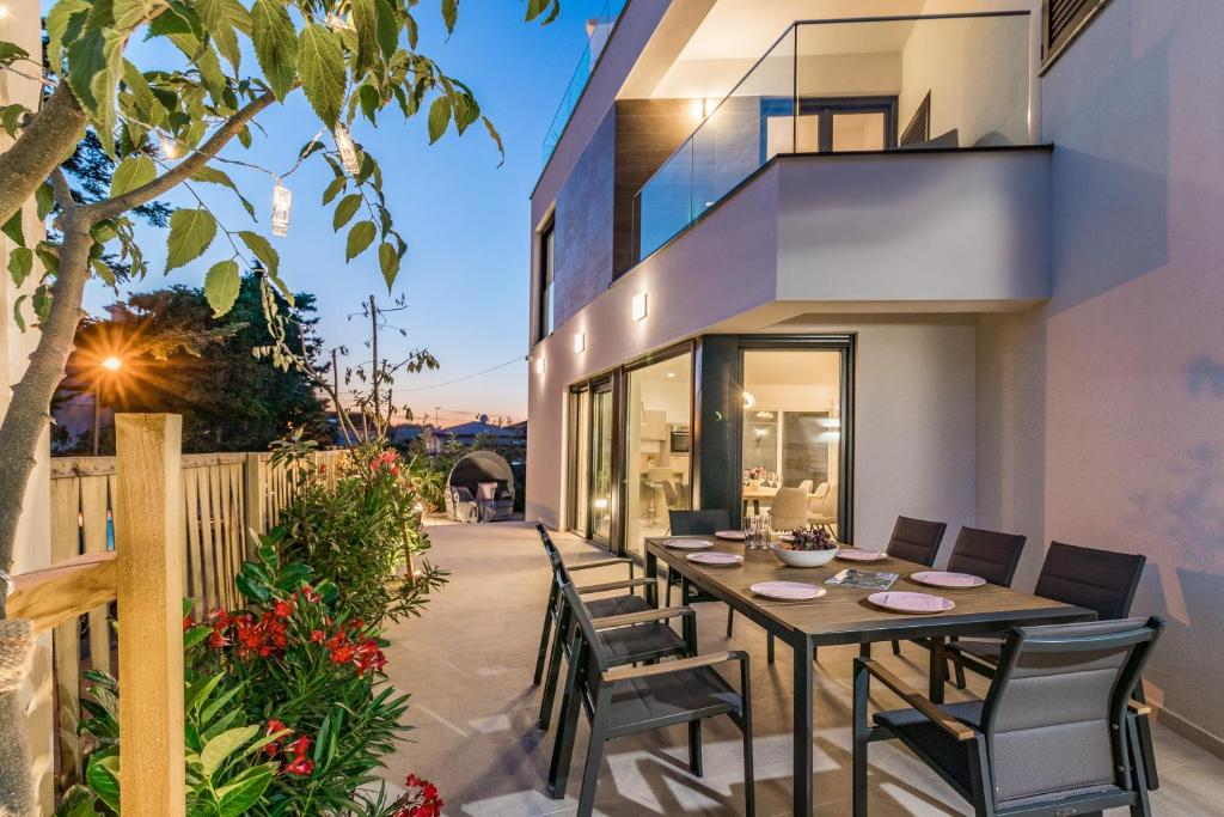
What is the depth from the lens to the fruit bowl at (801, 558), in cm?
301.3
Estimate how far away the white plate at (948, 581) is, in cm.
275.2
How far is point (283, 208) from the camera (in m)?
0.946
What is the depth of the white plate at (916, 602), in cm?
234.0
